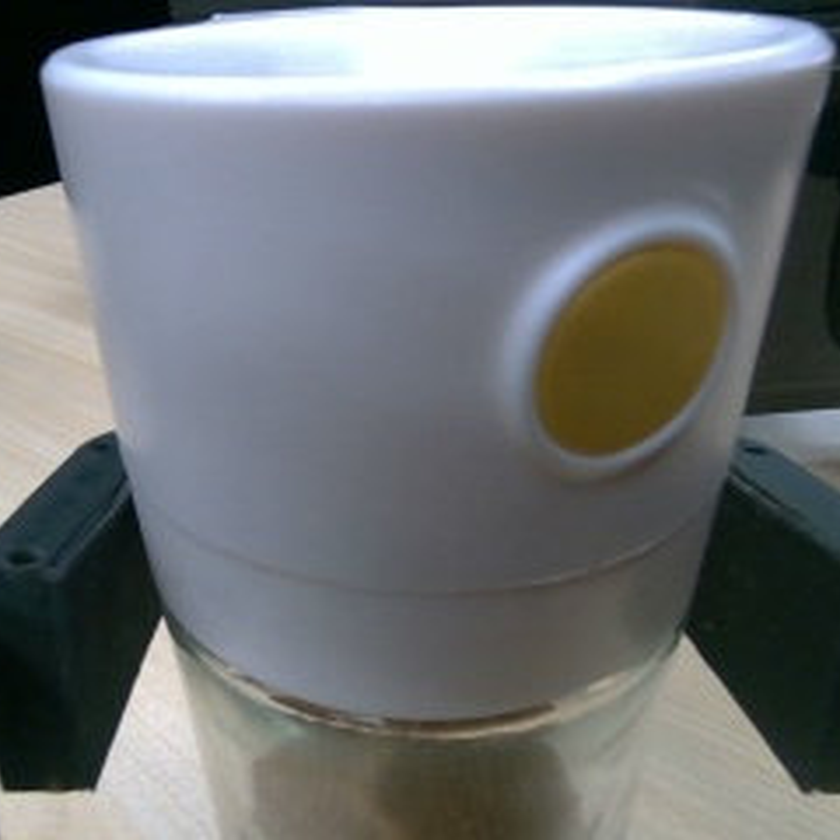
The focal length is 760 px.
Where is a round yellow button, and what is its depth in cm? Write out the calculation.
Pixel: (635, 334)
Edge pixels: (573, 448), (689, 245)
Span in the image = √((689 - 573)² + (448 - 245)²) = 234 px
Real span ≈ 1.3 cm
Depth = focal length × real span / span in the image = 760 × 1.3 / 234 = 4.2 cm
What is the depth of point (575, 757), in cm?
6.3
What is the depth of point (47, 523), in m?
0.074
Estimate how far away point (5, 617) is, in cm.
6.7
